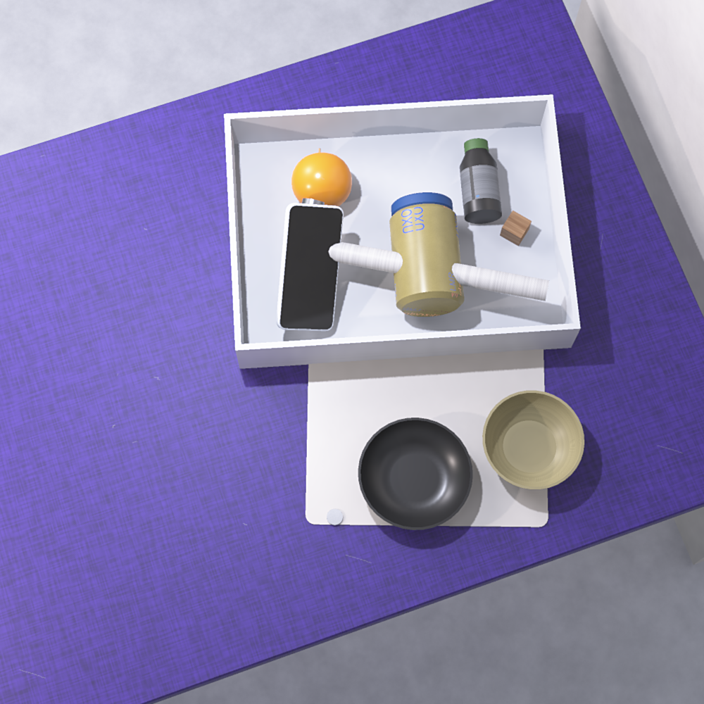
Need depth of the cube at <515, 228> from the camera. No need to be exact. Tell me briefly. 184 centimetres from the camera.
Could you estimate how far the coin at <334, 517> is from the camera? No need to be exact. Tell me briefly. About 176 centimetres.
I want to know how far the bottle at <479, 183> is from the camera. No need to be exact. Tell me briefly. That's 183 centimetres.
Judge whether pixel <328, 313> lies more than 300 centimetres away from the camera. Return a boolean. False
